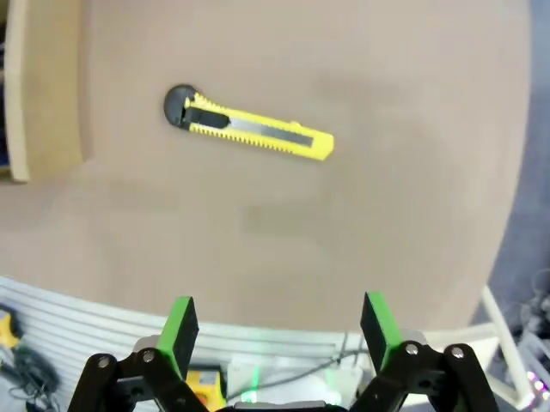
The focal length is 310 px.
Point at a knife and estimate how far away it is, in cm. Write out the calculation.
Position in the image: (248, 130)
Edge pixels: (164, 99), (327, 156)
Apparent size = √((327 − 164)² + (156 − 99)²) = 173 px
Actual size ≈ 14.7 cm
Distance = focal length × actual size / apparent size = 310 × 14.7 / 173 = 26.3 cm
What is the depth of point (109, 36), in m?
0.229
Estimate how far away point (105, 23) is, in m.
0.225
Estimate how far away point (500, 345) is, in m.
0.596
